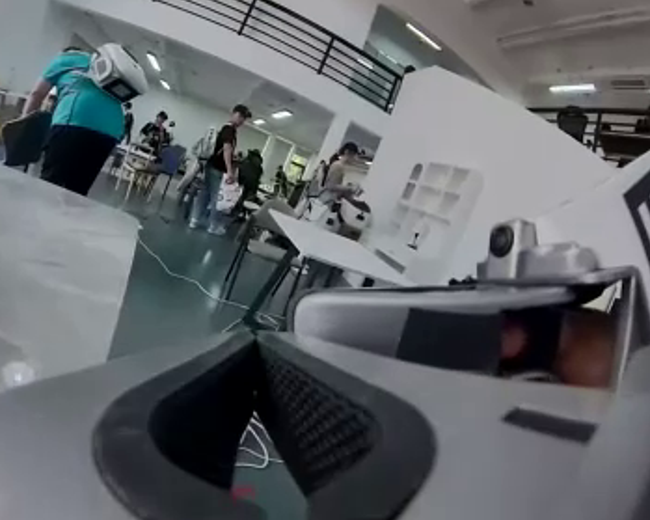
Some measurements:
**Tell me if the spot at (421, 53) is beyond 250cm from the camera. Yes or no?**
Yes

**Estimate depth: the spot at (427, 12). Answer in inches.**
Looks like 178.0in.

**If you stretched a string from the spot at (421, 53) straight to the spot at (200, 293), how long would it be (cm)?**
Approximately 716.5cm.

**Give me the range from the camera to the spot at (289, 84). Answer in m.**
4.013m, roughly.

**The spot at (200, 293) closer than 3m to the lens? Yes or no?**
Yes

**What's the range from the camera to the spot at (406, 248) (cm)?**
It's roughly 384.9cm from the lens.

